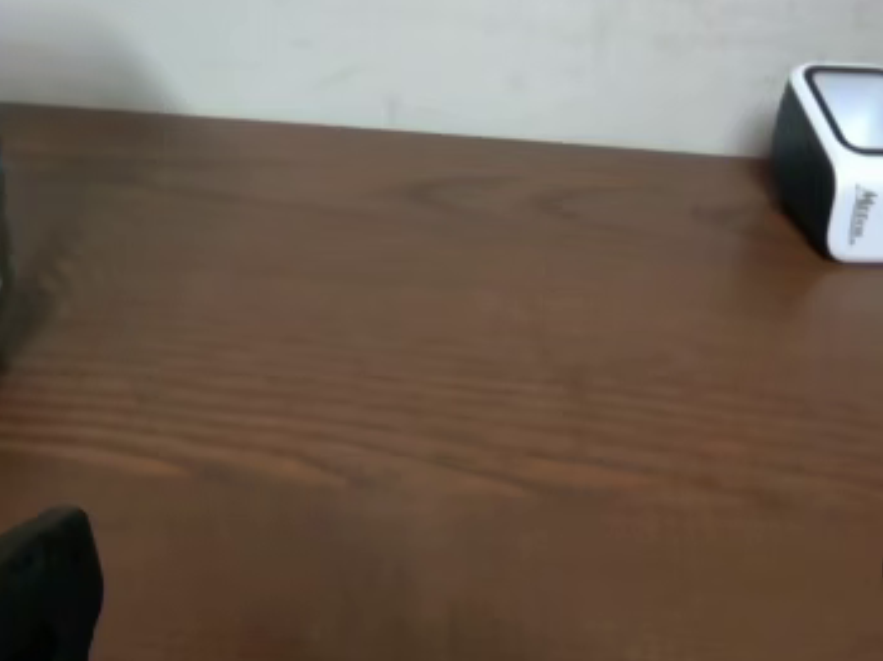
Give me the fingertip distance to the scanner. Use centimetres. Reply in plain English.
Close to 44.0 centimetres.
